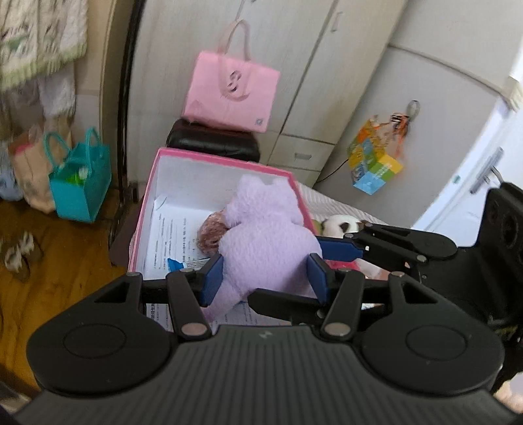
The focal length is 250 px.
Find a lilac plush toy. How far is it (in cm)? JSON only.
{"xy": [265, 235], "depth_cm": 15.1}
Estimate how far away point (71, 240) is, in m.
0.864
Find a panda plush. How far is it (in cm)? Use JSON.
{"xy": [340, 226], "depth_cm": 40.4}
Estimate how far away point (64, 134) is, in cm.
75.8
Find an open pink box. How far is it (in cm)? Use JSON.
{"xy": [226, 163], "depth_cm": 34.5}
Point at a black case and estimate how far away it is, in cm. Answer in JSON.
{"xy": [212, 141], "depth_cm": 85.5}
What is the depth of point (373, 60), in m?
0.948
